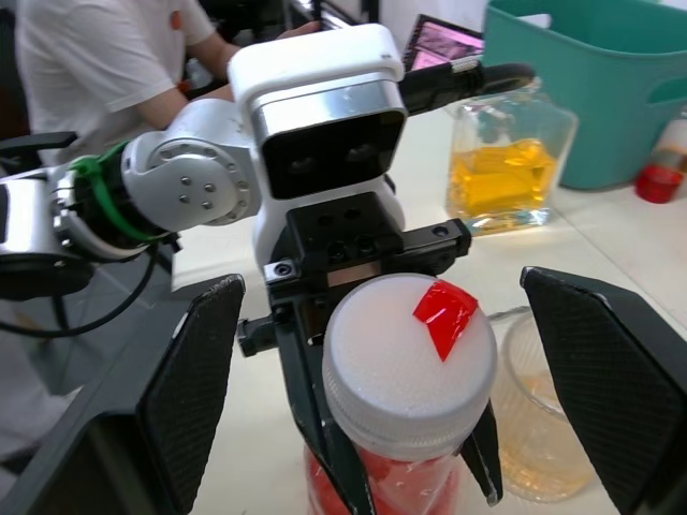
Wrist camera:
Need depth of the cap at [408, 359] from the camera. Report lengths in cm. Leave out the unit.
9
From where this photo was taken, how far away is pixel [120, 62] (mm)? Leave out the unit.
787
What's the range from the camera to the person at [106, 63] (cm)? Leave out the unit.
78
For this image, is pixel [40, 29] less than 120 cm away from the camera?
yes
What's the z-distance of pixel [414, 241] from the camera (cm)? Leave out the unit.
15
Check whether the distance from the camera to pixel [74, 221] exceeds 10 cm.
yes
